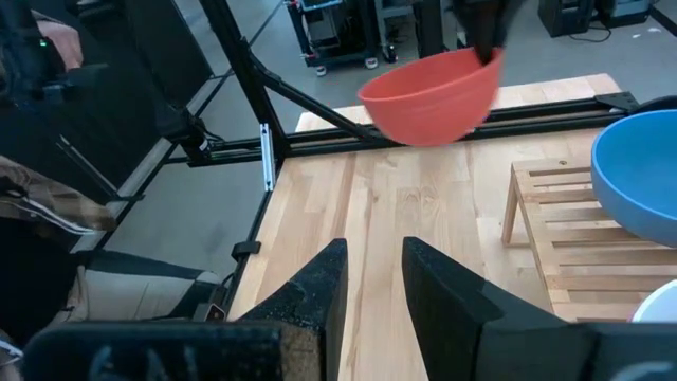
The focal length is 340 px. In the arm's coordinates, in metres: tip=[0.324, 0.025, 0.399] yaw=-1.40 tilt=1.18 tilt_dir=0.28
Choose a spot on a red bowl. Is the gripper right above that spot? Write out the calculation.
Red bowl: pixel (428, 100)
Going straight down, the gripper lands: below the picture
Error right in the picture ≈ 0.051 m
Error up in the picture ≈ 0.214 m
Picture right, in the arm's axes = (cos(yaw), sin(yaw)) = (cos(-1.40), sin(-1.40)) = (0.170, -0.985)
Picture up, in the arm's axes = (-sin(yaw), cos(yaw)) = (0.985, 0.170)
Move = error right × picture right + error up × picture up = 0.051 × (0.170, -0.985) + 0.214 × (0.985, 0.170) = (0.219, -0.014) m
Target = tip + move = (0.324, 0.025) + (0.219, -0.014) = (0.543, 0.011) m
Length of the move = √(0.219² + (-0.014)²) = 0.219 m
Lined up (within 0.02 m)? 0.219 ≥ 0.02, so no
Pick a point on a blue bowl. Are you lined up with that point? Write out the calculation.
Blue bowl: pixel (633, 170)
Going straight down, the gripper lands: below the picture
Error right in the picture ≈ 0.255 m
Error up in the picture ≈ 0.210 m
Picture right, in the arm's axes = (cos(yaw), sin(yaw)) = (cos(-1.40), sin(-1.40)) = (0.170, -0.985)
Picture up, in the arm's axes = (-sin(yaw), cos(yaw)) = (0.985, 0.170)
Move = error right × picture right + error up × picture up = 0.255 × (0.170, -0.985) + 0.210 × (0.985, 0.170) = (0.250, -0.215) m
Target = tip + move = (0.324, 0.025) + (0.250, -0.215) = (0.574, -0.190) m
Length of the move = √(0.250² + (-0.215)²) = 0.330 m
Lined up (within 0.02 m)? 0.330 ≥ 0.02, so no
